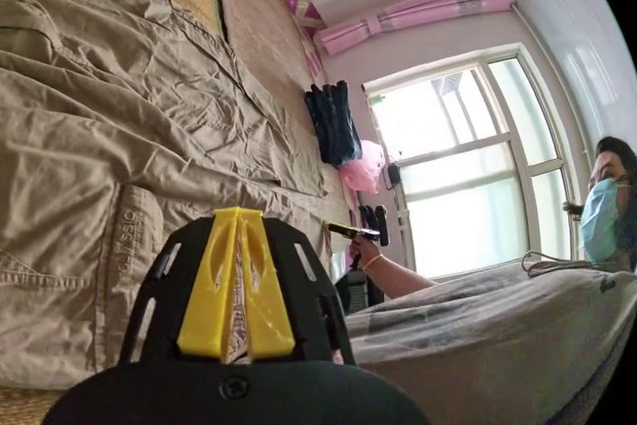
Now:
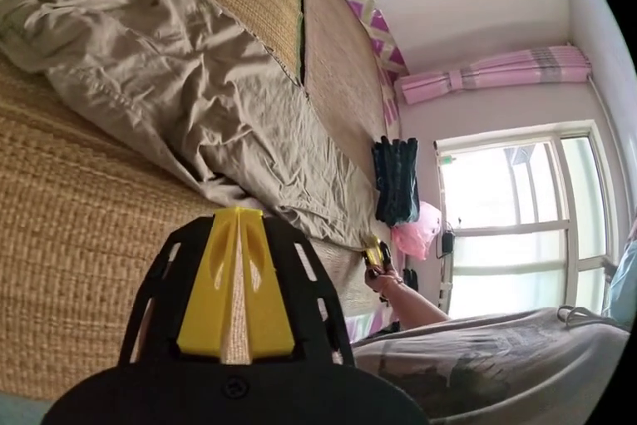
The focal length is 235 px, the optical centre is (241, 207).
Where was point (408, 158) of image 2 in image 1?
[341, 99]
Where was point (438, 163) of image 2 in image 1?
[369, 104]
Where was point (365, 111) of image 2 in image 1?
[290, 64]
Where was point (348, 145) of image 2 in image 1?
[281, 95]
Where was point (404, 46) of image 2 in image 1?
[318, 1]
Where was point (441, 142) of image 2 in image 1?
[368, 84]
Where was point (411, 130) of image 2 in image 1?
[337, 76]
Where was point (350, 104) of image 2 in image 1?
[275, 58]
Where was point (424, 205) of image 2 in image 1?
[365, 142]
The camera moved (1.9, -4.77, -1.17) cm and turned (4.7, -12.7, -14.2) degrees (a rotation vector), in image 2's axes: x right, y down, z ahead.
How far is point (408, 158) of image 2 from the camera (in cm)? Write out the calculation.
Match in image 1: (341, 99)
Lens distortion: too large to triangulate
Estimated depth: about 81.4 cm
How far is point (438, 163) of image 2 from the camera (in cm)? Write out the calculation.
Match in image 1: (369, 104)
Lens distortion: too large to triangulate
Estimated depth: about 140.5 cm
